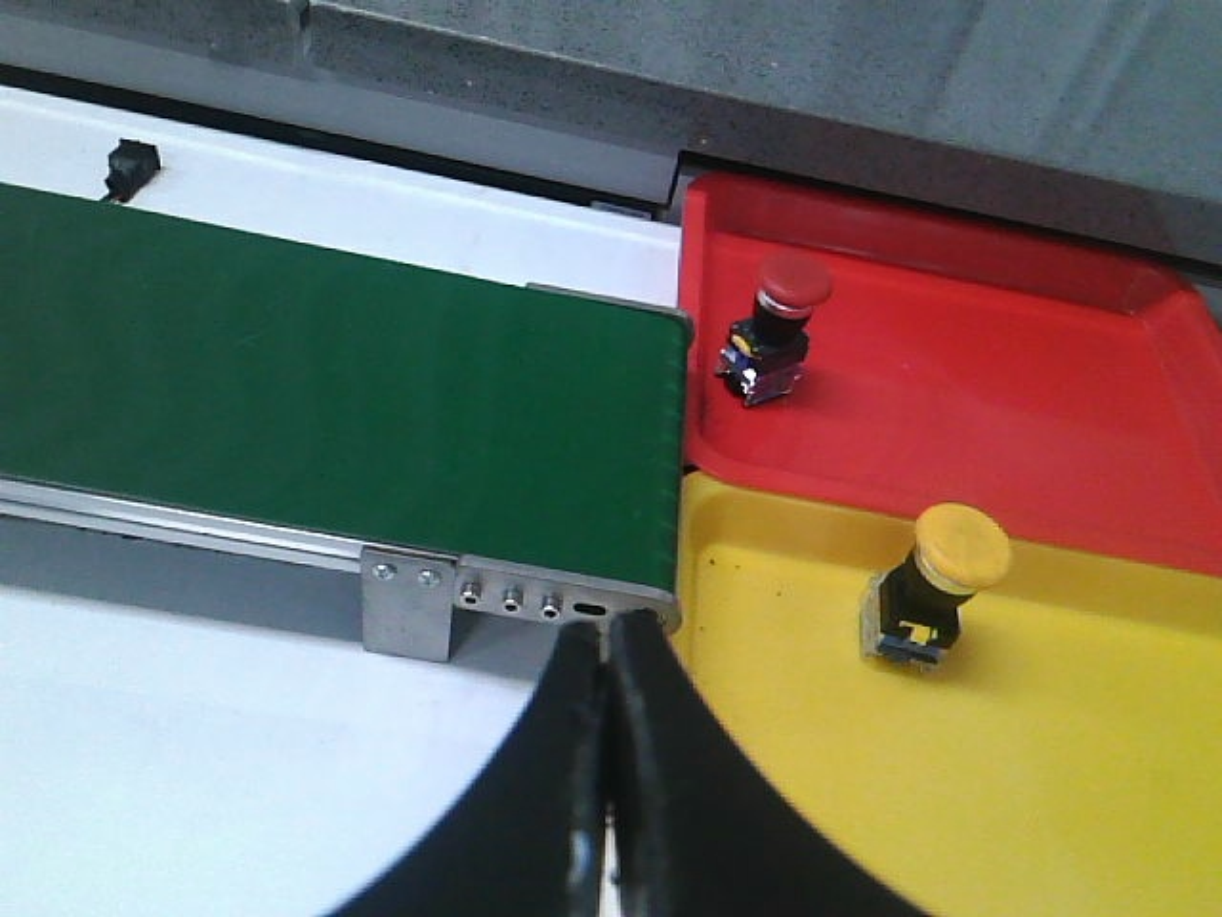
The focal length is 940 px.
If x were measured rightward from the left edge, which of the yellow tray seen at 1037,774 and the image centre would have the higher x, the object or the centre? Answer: The object
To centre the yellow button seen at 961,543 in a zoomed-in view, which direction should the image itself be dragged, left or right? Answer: Left
